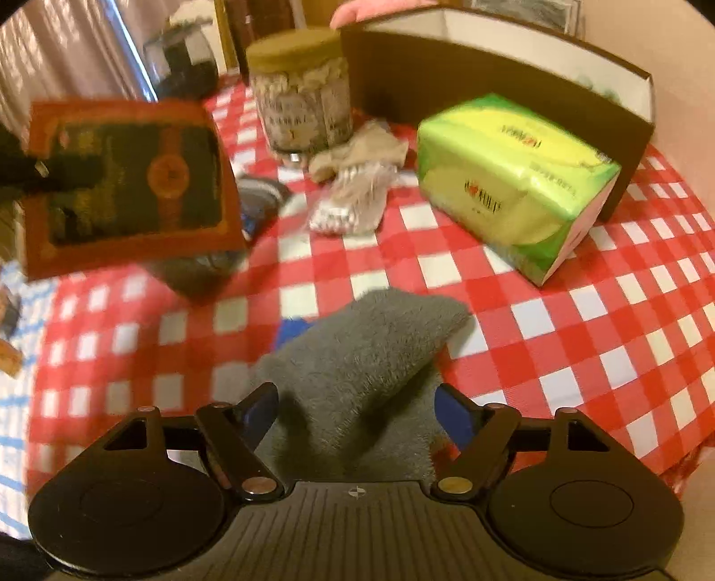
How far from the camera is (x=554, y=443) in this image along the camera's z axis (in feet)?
0.22

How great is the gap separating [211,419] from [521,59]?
566mm

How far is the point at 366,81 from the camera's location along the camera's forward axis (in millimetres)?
327

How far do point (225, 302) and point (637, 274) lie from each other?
0.36m

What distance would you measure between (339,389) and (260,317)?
0.10 metres

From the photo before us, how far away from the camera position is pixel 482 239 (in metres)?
0.25

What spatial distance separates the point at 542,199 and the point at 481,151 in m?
0.05

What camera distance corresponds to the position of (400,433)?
165 millimetres

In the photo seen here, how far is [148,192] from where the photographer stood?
160 millimetres

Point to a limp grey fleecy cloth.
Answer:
(358, 353)

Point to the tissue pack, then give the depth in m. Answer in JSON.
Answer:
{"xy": [514, 179], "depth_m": 0.179}

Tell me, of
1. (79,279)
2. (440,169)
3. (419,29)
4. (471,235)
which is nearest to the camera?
(440,169)

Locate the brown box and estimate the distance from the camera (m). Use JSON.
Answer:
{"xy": [469, 85], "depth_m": 0.248}

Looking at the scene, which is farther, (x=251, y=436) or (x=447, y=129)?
(x=447, y=129)

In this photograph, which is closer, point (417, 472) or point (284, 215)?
point (417, 472)

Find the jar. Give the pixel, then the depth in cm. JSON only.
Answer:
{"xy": [300, 94], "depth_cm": 25.4}

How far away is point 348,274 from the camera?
25.4 cm

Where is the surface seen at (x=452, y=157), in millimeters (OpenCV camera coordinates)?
(68, -107, 212)

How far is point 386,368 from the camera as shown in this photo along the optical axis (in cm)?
18.1

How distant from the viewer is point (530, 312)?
21.7cm

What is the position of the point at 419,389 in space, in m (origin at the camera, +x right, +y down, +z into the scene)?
(0.036, 0.045, 0.182)
